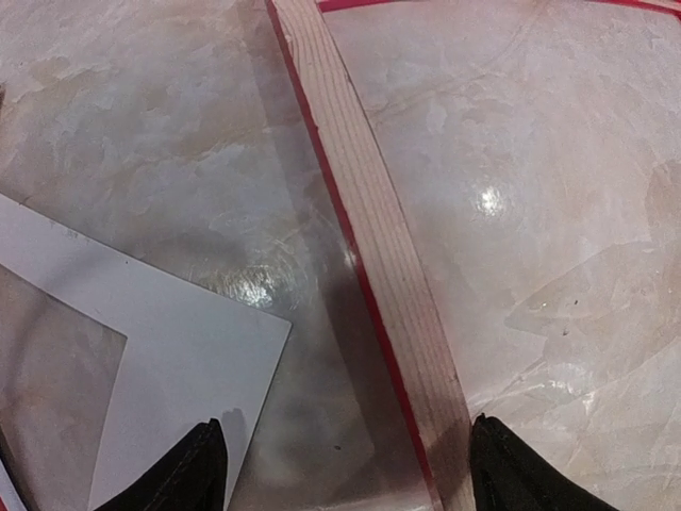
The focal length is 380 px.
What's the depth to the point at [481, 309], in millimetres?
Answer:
122 mm
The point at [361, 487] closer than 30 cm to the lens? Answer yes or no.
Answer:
yes
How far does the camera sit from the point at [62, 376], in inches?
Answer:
4.2 in
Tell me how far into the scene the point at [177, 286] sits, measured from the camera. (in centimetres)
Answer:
11.5 cm
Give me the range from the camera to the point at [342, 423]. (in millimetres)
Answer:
113 mm
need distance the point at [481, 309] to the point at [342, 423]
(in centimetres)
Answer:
6.0 cm
